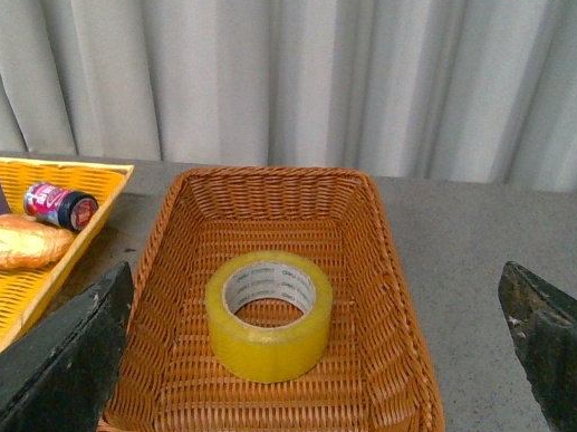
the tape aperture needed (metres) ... 0.100
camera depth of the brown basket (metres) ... 0.358
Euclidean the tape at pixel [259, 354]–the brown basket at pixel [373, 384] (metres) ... 0.098
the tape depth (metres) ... 0.346
